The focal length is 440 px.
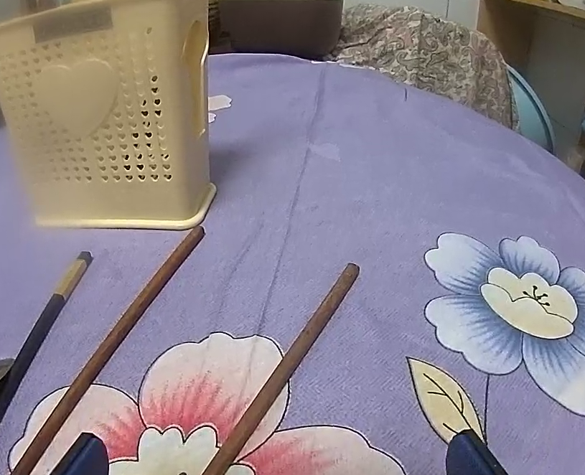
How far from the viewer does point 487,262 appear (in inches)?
10.21

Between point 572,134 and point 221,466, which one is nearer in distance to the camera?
point 221,466

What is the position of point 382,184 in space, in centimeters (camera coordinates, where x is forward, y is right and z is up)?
(33.7, 6.9, 4.2)

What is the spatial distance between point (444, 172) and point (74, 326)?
0.30 meters

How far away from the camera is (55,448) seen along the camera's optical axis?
149 millimetres

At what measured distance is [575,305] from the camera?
0.23m

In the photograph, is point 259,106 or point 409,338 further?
point 259,106

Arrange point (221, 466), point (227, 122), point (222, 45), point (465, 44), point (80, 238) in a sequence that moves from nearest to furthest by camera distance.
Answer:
1. point (221, 466)
2. point (80, 238)
3. point (227, 122)
4. point (465, 44)
5. point (222, 45)

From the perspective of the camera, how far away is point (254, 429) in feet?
0.54

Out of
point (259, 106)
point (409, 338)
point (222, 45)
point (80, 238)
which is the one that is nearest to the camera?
point (409, 338)

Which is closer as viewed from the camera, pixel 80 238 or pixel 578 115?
pixel 80 238

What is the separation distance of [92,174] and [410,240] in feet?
0.69

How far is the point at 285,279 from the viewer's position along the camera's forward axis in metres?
0.24

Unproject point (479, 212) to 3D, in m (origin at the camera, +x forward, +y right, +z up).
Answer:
(0.309, 0.138, 0.023)

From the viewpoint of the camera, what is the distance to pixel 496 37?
114.4 cm

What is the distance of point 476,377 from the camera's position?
0.613ft

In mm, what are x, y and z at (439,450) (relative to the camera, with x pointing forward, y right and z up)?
(156, 61, -83)

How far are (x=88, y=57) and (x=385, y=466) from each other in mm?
253

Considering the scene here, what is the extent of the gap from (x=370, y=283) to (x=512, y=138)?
1.072 feet

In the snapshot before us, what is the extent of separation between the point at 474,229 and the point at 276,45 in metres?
0.61

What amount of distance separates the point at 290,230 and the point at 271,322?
8.1 cm

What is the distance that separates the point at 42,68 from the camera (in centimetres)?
22.0

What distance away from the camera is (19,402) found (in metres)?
0.17
